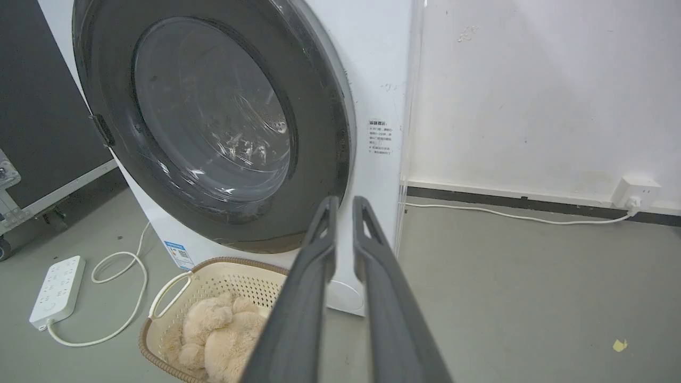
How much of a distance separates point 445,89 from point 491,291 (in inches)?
22.83

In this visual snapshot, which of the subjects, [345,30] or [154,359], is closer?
[345,30]

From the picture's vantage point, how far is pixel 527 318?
1.967ft

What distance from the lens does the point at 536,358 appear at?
52.8 centimetres

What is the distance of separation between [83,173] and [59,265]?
15.26 inches

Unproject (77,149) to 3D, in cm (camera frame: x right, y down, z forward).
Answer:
(-101.3, -15.2, 97.1)

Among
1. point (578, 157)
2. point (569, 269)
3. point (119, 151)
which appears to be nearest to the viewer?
point (119, 151)

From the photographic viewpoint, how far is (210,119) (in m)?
0.470

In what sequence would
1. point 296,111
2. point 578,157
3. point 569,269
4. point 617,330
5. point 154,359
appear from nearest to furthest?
point 296,111
point 154,359
point 617,330
point 569,269
point 578,157

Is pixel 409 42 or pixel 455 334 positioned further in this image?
pixel 455 334

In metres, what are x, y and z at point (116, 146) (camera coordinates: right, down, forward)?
(-0.424, -0.080, 0.484)

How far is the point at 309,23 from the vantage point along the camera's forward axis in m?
0.268

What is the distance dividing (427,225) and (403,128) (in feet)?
2.071

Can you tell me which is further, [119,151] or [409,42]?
[119,151]

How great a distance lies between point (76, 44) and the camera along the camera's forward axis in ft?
1.254

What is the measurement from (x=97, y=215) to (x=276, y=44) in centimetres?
126.7

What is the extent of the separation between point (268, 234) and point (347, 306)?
0.272 metres

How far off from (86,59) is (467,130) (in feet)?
3.002

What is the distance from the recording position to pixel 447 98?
0.789 meters

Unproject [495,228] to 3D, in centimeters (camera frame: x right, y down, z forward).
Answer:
(51.1, 13.1, 85.0)

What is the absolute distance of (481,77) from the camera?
73.3cm

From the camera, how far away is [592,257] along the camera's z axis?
0.721 meters

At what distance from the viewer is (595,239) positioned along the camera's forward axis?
774mm
